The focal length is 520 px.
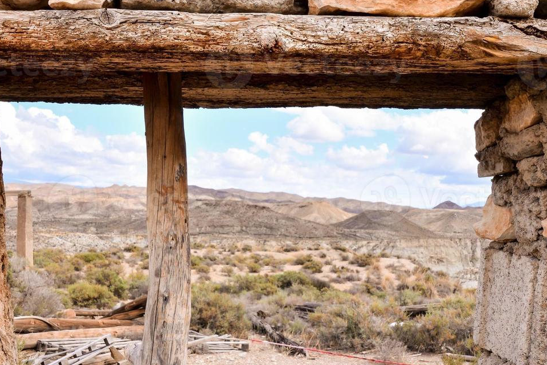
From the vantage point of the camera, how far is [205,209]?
26128mm

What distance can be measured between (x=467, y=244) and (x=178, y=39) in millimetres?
16133

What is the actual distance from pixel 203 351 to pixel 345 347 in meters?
1.80

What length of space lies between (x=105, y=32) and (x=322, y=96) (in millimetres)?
1253

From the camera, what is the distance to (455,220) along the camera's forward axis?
23.5 metres

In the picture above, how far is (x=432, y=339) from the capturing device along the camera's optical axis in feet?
20.8

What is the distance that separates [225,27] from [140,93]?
40.4 inches

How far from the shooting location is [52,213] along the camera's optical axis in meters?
32.0

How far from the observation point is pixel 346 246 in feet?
61.7

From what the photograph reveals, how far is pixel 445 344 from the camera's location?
625 centimetres

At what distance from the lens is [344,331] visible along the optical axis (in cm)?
652

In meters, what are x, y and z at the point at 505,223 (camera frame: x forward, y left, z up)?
(2.75, -1.21, -0.22)

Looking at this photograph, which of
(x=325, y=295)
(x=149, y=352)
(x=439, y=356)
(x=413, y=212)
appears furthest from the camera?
(x=413, y=212)

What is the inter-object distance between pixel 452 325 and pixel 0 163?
5.69 meters

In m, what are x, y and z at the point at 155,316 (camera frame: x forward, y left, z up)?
(2.31, 0.54, -0.61)

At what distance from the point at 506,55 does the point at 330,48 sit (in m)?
0.68

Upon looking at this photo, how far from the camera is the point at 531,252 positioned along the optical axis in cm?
253

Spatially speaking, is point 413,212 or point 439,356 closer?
point 439,356

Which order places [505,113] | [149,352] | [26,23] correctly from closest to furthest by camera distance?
[26,23], [149,352], [505,113]

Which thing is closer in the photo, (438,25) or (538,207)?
(438,25)

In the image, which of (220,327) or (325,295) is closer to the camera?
(220,327)

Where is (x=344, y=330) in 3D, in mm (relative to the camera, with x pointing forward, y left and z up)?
(6528, -901, -1888)

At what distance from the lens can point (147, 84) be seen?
7.94ft
